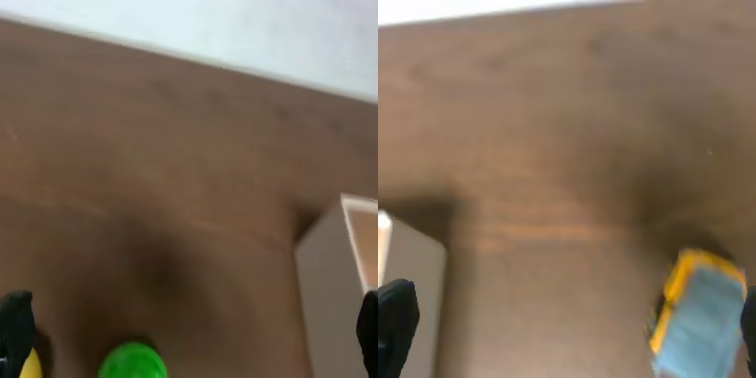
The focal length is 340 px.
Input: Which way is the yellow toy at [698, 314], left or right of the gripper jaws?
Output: right
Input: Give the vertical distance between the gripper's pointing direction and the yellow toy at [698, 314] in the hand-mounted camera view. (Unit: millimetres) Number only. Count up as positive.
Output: -110
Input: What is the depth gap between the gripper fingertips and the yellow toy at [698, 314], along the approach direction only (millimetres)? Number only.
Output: 110
